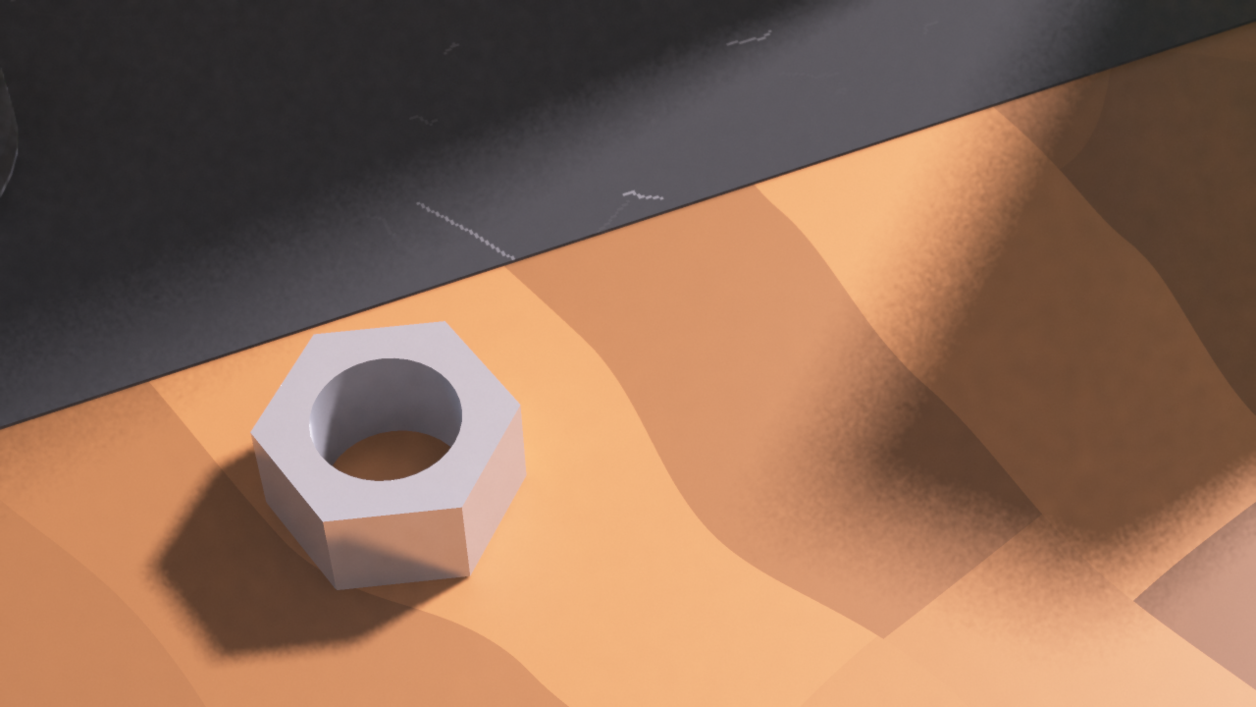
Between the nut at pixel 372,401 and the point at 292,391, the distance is 1.4 centimeters.
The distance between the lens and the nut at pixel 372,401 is 35.9 centimeters.
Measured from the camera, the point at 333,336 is 35.5 centimeters away.
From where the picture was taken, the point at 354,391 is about 35.6 centimeters away.
